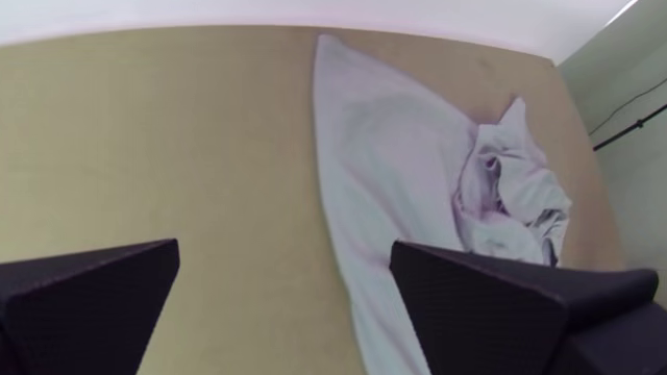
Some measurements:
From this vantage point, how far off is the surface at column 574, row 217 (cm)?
52.0
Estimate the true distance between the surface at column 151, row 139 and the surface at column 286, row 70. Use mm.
156
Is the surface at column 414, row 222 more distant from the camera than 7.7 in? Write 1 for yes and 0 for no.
1
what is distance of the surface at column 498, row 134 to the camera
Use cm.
41.9
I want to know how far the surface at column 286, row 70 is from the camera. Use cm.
35.6
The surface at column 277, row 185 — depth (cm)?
31.4
